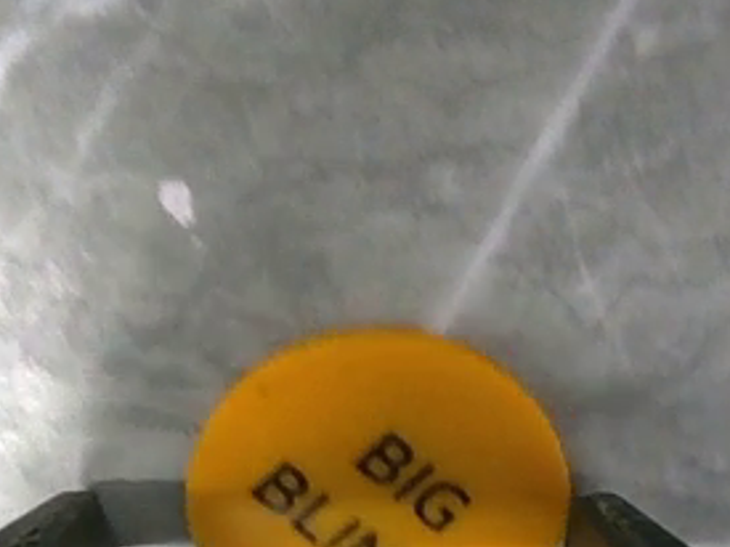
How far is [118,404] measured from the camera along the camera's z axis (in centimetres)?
14.4

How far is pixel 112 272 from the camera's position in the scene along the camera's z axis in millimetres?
137

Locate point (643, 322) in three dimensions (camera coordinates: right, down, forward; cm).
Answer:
(3.4, 0.6, 13.8)

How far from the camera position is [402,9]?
12.5 centimetres

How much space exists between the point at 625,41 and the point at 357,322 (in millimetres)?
44

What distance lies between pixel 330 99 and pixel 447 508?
0.053 meters

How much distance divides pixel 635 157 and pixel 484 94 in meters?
0.019

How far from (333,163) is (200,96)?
0.64 inches

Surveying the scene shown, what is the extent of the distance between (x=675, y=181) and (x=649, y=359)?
0.89 inches

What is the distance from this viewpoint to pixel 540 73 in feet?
0.417

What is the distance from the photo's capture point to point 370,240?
135mm

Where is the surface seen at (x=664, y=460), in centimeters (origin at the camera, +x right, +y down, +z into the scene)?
(3.8, 2.4, 14.6)

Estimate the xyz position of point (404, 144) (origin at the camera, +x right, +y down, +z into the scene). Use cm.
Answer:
(0.5, -1.4, 13.1)

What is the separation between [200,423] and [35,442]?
22 mm

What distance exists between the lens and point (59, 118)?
0.130m

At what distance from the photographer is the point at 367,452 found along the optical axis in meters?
0.141

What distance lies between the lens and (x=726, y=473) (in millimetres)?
146

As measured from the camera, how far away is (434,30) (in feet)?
0.413
